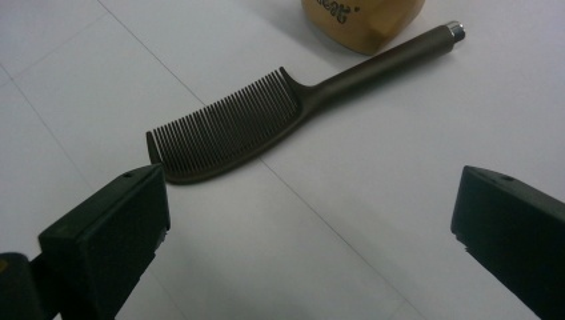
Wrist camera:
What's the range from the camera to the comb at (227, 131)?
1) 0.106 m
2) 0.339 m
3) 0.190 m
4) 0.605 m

3)

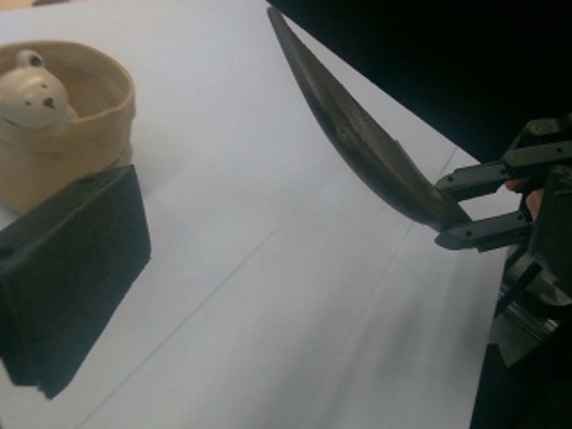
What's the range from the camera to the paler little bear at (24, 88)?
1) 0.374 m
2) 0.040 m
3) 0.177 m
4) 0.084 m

3)

